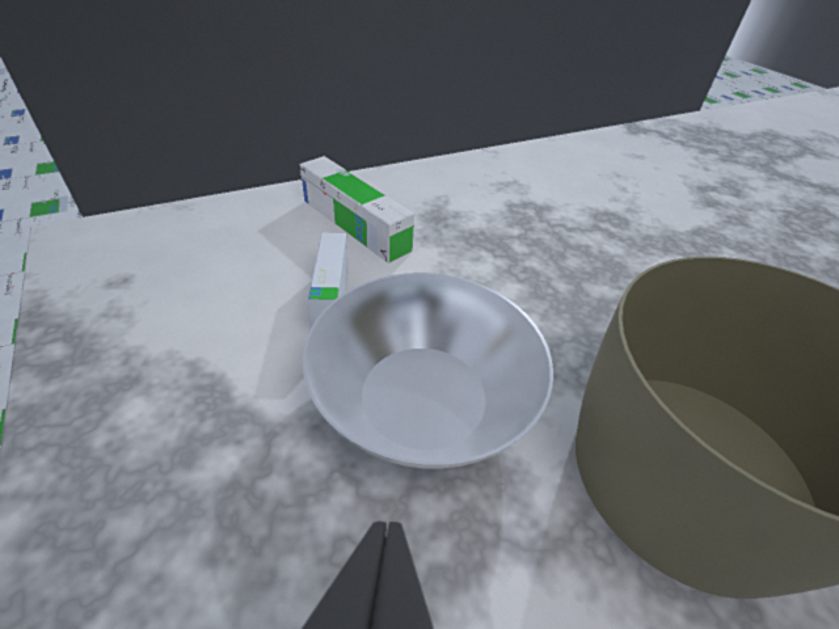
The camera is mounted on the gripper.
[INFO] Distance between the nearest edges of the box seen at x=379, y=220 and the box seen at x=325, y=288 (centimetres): 3 cm
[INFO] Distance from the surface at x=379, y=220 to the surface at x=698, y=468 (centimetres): 26 cm
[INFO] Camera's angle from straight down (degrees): 46 deg
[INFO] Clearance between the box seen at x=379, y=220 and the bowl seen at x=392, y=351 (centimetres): 6 cm
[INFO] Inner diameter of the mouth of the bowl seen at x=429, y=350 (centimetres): 13 cm
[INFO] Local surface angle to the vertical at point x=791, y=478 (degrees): 90 deg
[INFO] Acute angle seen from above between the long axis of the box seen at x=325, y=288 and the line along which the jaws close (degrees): 86 deg
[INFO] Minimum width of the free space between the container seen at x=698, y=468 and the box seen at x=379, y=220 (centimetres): 17 cm
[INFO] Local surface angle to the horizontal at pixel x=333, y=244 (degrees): 0 deg
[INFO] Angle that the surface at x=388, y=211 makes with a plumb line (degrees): 90 deg
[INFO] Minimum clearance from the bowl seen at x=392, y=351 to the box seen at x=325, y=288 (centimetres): 1 cm
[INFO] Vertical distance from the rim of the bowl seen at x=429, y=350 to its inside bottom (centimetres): 4 cm
